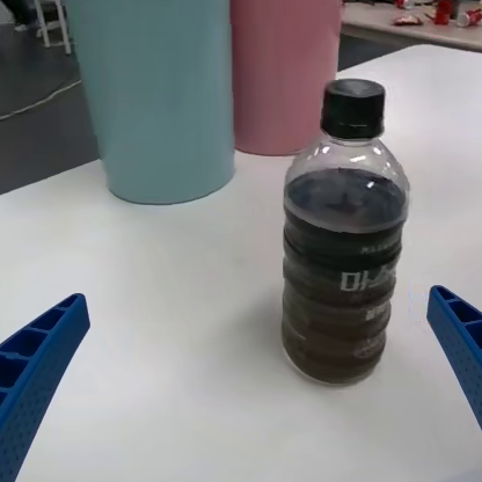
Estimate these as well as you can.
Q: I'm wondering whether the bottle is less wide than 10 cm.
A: Yes
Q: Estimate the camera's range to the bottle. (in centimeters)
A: 22.7 cm
